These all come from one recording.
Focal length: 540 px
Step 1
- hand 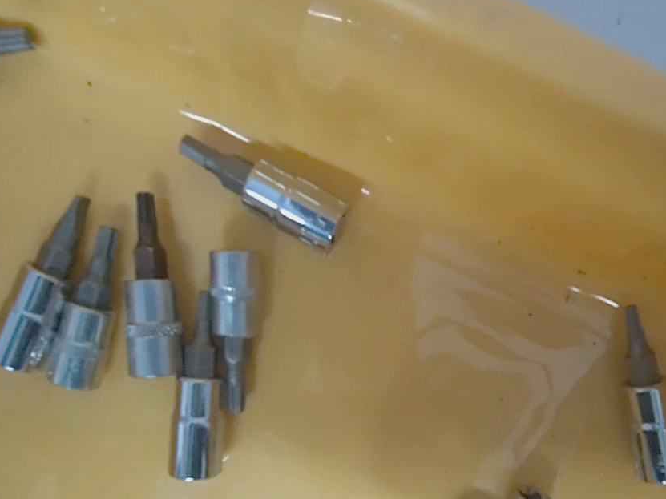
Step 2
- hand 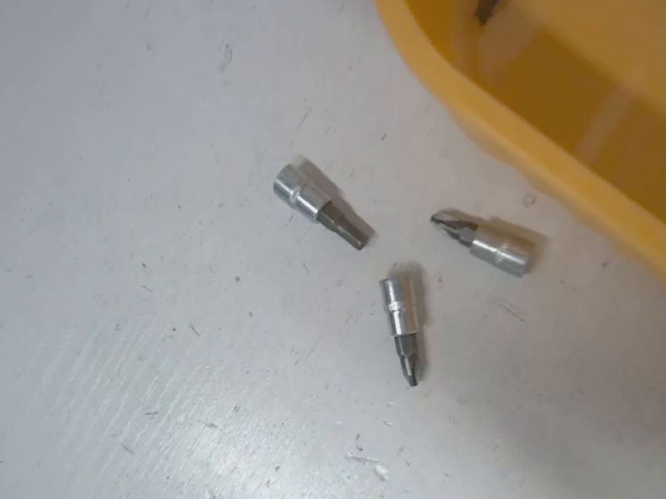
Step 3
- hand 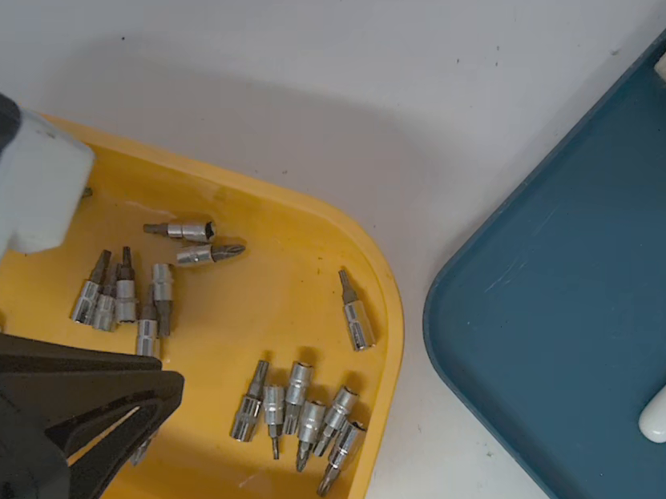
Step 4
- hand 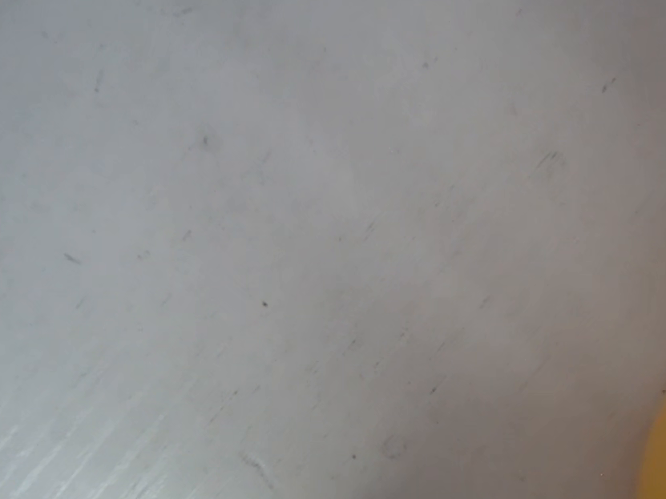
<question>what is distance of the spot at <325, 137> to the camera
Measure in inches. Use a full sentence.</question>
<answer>As far as I can tell, the spot at <325, 137> is 4.1 inches from the camera.</answer>
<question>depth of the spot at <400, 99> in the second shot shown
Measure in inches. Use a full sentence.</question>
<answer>The distance from the camera to the spot at <400, 99> in the second shot shown is 6.9 inches.</answer>
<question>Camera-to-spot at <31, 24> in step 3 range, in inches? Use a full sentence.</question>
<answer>The spot at <31, 24> in step 3 lies at roughly 12.5 inches from the camera.</answer>
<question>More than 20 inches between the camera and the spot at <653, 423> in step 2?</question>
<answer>no</answer>
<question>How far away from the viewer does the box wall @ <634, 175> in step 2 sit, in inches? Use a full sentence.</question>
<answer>The estimated depth of the box wall @ <634, 175> in step 2 from the camera is 6.4 inches.</answer>
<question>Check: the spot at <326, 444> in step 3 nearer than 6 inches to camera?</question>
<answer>no</answer>
